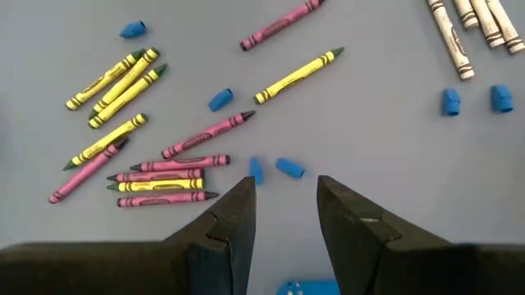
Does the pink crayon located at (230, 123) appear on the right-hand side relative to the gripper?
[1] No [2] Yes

[1] No

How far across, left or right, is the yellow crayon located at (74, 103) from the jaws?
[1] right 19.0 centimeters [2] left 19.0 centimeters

[2] left 19.0 centimeters

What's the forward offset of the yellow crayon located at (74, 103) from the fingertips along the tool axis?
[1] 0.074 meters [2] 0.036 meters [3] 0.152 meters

[3] 0.152 meters

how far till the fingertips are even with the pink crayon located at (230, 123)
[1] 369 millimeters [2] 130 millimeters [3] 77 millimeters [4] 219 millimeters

[2] 130 millimeters

